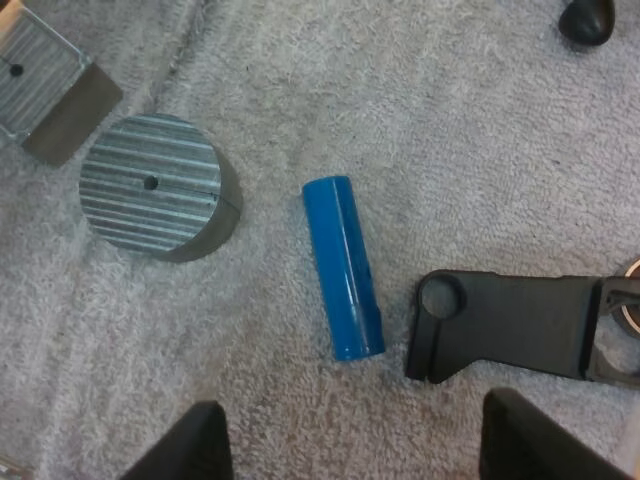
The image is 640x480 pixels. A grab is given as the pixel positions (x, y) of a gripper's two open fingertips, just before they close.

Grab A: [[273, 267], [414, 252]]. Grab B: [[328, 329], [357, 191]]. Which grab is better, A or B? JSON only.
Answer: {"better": "A", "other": "too_narrow"}

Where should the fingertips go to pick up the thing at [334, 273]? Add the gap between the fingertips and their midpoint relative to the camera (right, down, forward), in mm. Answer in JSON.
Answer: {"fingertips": [[289, 280], [399, 257]], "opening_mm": 41, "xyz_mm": [4, 7, 222]}

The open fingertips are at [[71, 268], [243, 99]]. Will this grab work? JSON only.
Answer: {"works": true}

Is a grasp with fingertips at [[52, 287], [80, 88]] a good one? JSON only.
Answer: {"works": false, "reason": "misses"}

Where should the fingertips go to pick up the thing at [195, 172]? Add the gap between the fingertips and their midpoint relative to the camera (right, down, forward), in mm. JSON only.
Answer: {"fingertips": [[118, 277], [222, 114]], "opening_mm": 71, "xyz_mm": [-60, -21, 226]}

